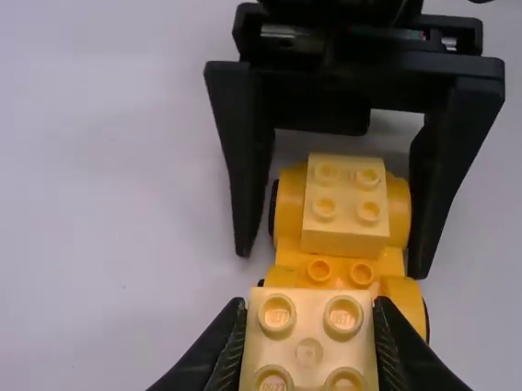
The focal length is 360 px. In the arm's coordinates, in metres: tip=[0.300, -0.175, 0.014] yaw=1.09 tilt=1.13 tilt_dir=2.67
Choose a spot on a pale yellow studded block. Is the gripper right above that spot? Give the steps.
Pale yellow studded block: pixel (309, 355)
Going straight down, the gripper lands at: (304, 319)
Gap right in the image ≈ 0.002 m
Gap up in the image ≈ -0.009 m
Image right, in the arm's axes = (cos(yaw), sin(yaw)) = (cos(1.09), sin(1.09)) = (0.462, 0.887)
Image up, in the arm's axes = (-sin(yaw), cos(yaw)) = (-0.887, 0.462)
Move = gap right × image right + gap up × image up = 0.002 × (0.462, 0.887) + (-0.009) × (-0.887, 0.462) = (0.009, -0.002) m
Goal = tip + move = (0.300, -0.175) + (0.009, -0.002) = (0.309, -0.177) m
Distance to move = √(0.009² + (-0.002)²) = 0.009 m
Lined up (within 0.02 m)? 0.009 < 0.02, so yes
